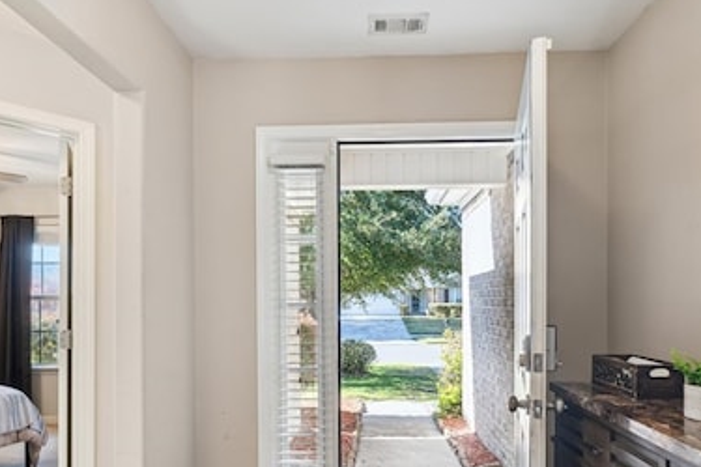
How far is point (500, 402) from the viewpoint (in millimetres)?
3867

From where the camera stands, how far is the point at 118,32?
1.95 metres

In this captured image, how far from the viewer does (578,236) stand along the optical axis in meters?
2.49

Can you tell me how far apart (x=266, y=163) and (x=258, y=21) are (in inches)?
25.0

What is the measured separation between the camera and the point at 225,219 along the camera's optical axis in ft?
8.56

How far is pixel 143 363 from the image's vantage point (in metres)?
1.98

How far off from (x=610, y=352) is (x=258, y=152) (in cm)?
199

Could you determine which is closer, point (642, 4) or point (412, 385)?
point (642, 4)

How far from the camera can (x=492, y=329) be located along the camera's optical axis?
413 cm

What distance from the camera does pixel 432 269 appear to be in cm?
565

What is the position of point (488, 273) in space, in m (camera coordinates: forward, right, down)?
(4.34, 1.20, 0.37)

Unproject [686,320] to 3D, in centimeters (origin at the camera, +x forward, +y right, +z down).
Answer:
(180, 123, 32)

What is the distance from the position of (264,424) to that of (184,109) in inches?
63.3

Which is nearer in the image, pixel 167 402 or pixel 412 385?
pixel 167 402

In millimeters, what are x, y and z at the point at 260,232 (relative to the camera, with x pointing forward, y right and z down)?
(2581, -453, 9)

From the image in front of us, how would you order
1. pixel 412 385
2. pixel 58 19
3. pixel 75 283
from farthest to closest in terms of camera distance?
1. pixel 412 385
2. pixel 75 283
3. pixel 58 19

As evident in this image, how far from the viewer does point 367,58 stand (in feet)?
8.76

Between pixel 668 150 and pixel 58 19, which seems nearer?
pixel 58 19

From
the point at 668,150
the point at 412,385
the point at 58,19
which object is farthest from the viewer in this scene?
the point at 412,385

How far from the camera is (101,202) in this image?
254 cm

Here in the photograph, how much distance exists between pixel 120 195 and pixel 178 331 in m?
0.68

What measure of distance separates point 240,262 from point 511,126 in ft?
4.93

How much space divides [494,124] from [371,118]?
0.61 meters
